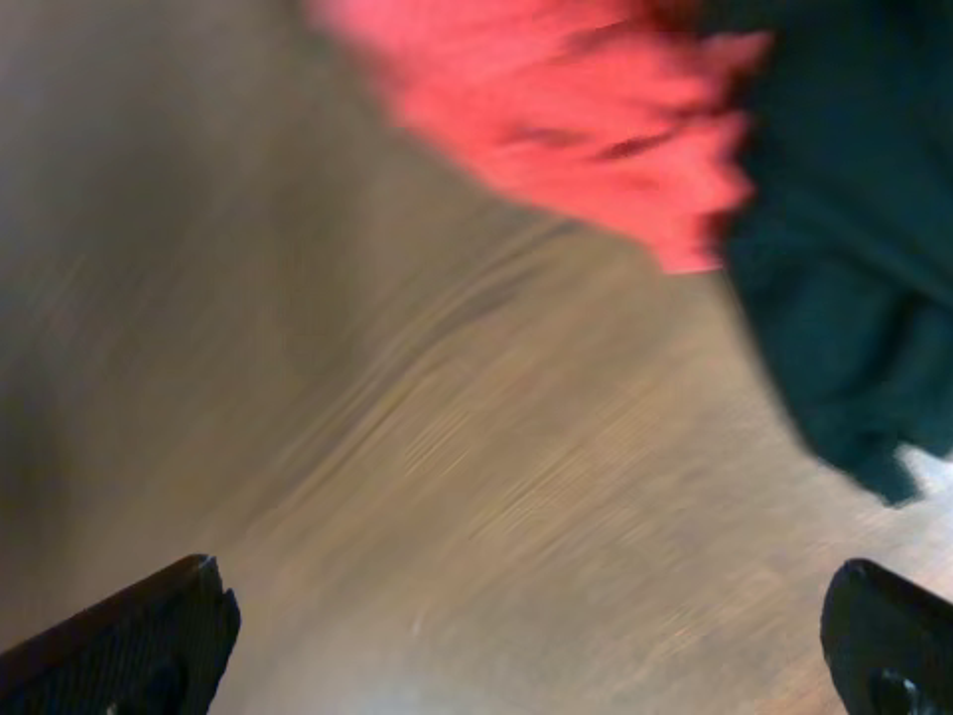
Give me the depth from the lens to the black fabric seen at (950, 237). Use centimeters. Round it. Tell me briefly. I'd estimate 25 centimeters.
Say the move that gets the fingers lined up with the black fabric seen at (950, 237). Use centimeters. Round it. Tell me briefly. It needs 17 centimeters right and 1 centimeter up.
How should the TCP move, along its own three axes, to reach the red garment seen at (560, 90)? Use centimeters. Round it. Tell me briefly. Roughly 1 centimeter right, 6 centimeters up and 20 centimeters forward.
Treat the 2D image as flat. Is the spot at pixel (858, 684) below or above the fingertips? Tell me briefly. In the 2D image, the spot at pixel (858, 684) is below the fingertips.
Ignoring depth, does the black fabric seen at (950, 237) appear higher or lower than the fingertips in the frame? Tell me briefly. The black fabric seen at (950, 237) is higher in the frame.
